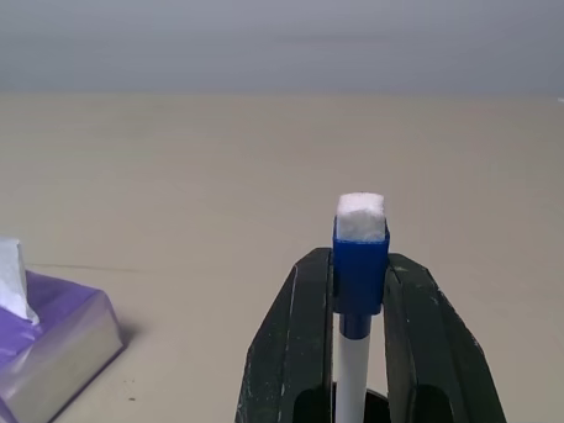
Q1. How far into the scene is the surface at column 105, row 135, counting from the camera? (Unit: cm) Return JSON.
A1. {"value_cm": 87.8}

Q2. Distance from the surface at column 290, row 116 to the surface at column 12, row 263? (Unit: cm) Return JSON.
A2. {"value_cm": 65.2}

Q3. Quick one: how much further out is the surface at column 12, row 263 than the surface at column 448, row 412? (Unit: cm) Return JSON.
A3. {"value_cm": 25.9}

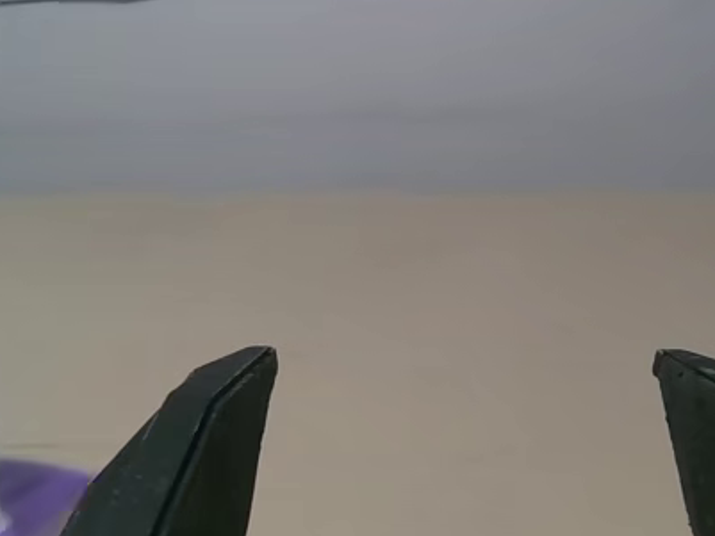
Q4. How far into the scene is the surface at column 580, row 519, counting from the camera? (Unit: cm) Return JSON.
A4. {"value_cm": 38.3}

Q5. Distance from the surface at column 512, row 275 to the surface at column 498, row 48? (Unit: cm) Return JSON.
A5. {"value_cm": 73.8}

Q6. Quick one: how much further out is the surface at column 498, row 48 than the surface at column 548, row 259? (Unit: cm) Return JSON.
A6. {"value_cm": 56.2}

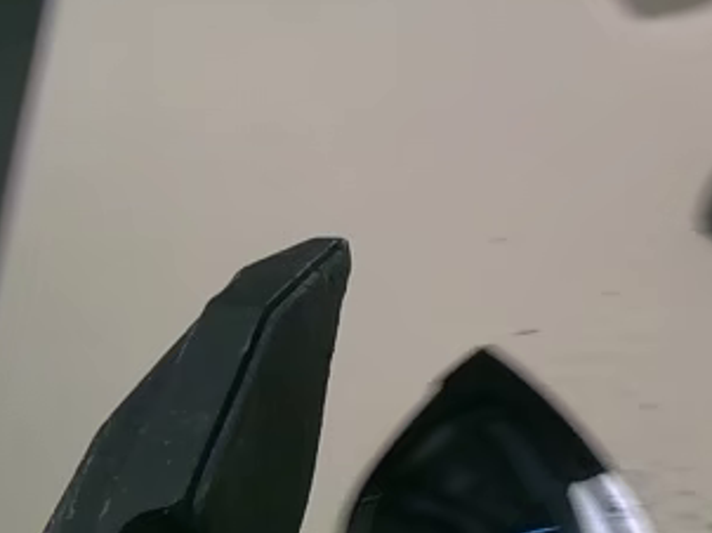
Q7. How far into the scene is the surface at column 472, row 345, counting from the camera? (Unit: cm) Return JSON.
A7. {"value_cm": 22.0}

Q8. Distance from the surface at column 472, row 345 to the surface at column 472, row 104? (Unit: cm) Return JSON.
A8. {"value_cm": 9.5}

